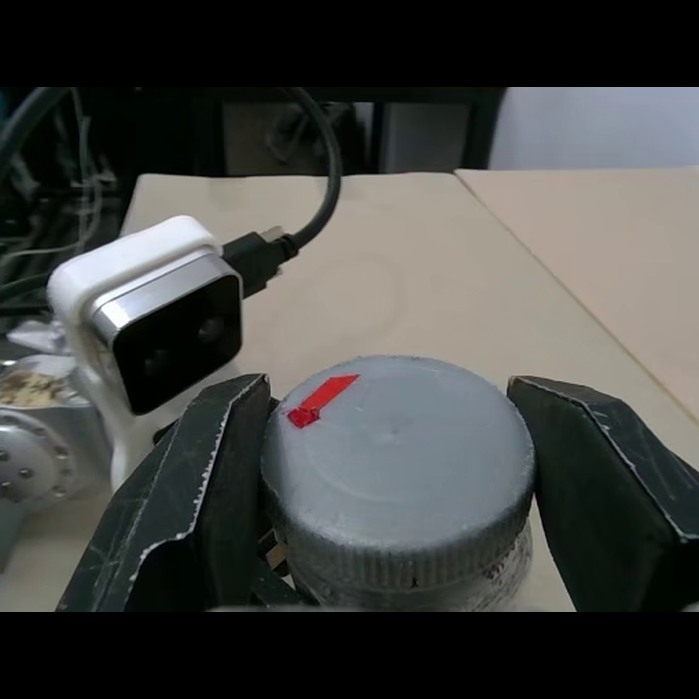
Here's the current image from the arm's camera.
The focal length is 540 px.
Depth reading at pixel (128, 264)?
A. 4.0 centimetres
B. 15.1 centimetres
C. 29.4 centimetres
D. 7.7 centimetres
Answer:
B
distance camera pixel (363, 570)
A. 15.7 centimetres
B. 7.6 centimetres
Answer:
B
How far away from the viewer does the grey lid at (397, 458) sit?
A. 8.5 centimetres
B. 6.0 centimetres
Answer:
A
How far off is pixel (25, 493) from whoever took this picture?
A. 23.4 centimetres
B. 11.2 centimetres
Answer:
A
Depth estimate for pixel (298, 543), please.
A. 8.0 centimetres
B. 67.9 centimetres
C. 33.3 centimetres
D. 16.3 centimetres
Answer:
A
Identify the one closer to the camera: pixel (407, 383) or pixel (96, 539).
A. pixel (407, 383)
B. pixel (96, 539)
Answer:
B
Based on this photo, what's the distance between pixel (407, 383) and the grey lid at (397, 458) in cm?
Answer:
1.9 centimetres
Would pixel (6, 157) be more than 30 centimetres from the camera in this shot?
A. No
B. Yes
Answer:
A
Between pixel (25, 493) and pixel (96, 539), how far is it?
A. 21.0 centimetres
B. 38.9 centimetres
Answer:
A
